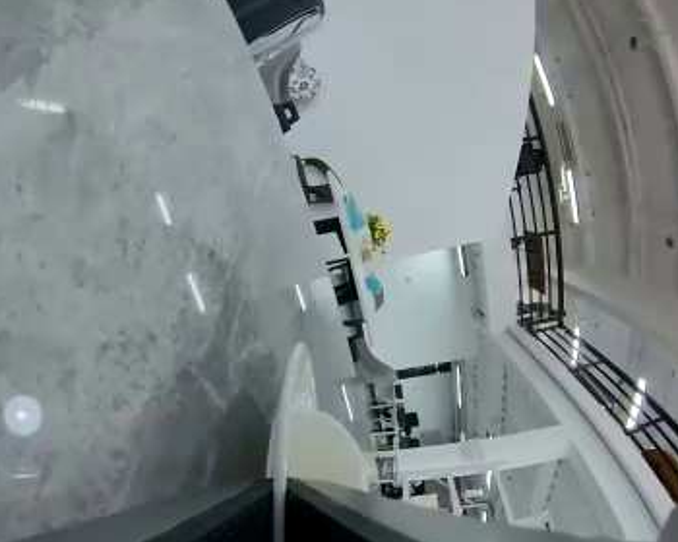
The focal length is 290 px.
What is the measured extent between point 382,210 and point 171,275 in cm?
284.7

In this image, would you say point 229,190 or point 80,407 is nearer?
point 80,407

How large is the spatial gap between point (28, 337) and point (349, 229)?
1.165 metres

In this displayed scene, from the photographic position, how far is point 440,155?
2.728 metres

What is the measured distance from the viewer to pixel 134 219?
105 mm

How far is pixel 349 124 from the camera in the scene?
2.689 meters

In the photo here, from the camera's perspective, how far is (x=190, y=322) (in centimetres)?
12.3

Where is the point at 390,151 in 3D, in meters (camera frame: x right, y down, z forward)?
(0.487, -1.097, 2.739)

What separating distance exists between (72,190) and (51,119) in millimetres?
30

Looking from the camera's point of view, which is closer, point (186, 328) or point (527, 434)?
point (186, 328)

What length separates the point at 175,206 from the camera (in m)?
0.137

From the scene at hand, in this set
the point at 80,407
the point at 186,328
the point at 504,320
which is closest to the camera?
the point at 80,407

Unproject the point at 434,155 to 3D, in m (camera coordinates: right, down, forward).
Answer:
(0.894, -1.069, 2.735)

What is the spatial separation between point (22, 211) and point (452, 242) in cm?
311.0

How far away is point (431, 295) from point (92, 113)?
5.510 m

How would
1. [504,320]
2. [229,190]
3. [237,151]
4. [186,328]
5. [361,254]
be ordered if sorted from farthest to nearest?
[504,320]
[361,254]
[237,151]
[229,190]
[186,328]

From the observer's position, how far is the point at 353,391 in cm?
46.5

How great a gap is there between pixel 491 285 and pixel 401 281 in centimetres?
150.2

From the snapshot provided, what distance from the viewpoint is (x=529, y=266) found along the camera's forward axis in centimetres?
444.5

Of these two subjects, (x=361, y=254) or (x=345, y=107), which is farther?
(x=345, y=107)

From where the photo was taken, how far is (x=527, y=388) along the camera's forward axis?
3197mm

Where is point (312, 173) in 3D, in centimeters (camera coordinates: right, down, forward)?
(-21.5, -88.7, 265.9)

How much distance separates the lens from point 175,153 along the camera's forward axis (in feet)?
0.487
